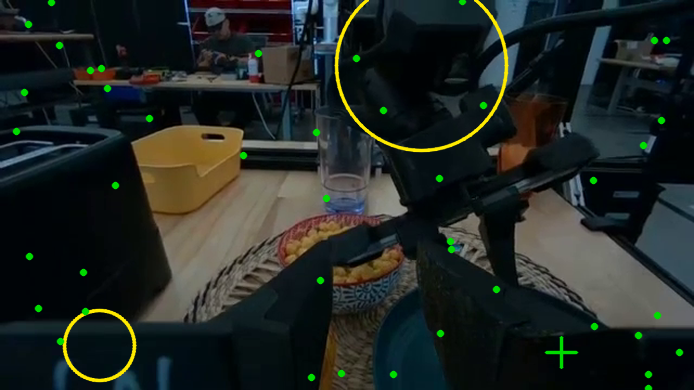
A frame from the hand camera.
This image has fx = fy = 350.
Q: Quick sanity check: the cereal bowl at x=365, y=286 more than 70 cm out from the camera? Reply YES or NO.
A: NO
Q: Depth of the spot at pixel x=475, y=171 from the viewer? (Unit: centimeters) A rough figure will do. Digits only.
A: 20
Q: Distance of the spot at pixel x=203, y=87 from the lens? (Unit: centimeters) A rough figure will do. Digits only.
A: 254
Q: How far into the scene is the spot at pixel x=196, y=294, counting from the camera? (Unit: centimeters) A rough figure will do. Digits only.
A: 35
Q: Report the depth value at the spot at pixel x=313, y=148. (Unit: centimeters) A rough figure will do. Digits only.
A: 72
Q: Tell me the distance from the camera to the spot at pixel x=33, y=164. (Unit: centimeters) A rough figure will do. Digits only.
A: 25
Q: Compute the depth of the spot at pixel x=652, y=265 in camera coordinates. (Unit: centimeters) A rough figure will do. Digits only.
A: 41
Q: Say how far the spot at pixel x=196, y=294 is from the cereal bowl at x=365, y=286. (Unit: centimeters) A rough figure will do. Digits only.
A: 19
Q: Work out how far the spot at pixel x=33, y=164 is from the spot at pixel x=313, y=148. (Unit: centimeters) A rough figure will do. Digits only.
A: 50
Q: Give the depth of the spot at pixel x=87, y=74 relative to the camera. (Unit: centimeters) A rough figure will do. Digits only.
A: 267
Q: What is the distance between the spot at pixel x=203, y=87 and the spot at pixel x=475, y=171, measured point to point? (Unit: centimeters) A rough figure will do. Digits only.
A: 272
